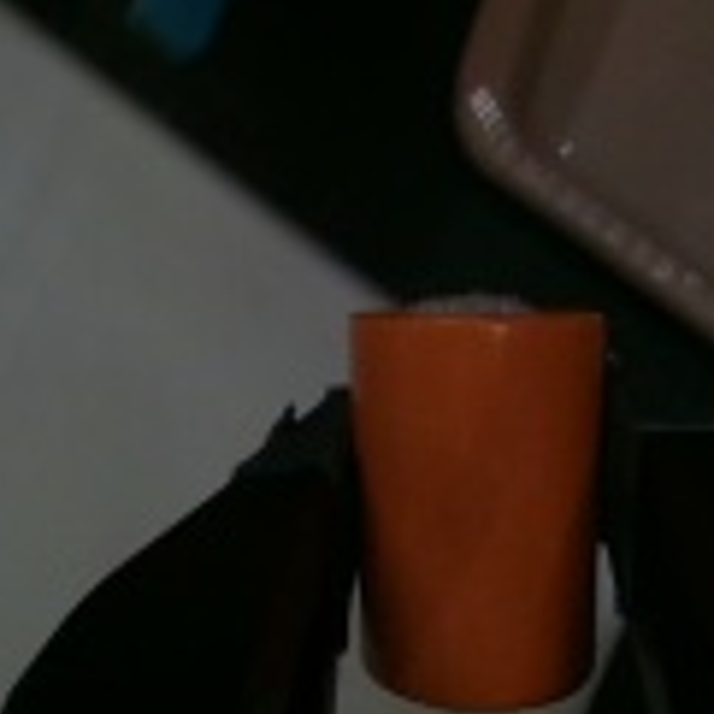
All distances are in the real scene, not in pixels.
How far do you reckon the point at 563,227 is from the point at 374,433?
about 14.1 cm

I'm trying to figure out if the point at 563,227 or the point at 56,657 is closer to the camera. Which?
the point at 56,657

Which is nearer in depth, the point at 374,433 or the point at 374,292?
the point at 374,433

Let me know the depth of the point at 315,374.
about 25.7 cm

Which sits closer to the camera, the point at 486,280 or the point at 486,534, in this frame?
the point at 486,534

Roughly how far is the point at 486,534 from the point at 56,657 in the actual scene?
about 5.2 cm

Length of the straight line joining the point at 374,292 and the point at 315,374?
about 2.4 cm

